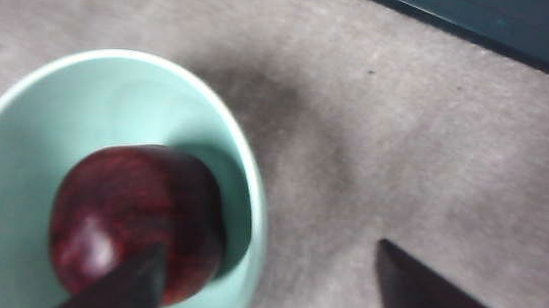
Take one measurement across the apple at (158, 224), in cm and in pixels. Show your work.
Real size: about 6.1 cm
Edge pixels: (52, 210), (225, 234)
Size in pixels = sqrt((225 - 52)^2 + (234 - 210)^2) = 175 px
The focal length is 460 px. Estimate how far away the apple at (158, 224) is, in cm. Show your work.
Distance = focal length * real size / size in pixels = 460 * 6.1 / 175 = 16.0 cm
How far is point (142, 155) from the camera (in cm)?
16.1
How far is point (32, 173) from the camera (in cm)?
18.0
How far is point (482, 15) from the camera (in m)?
0.18
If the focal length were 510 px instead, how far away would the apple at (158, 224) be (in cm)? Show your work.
Distance = focal length * real size / size in pixels = 510 * 6.1 / 175 = 17.8 cm
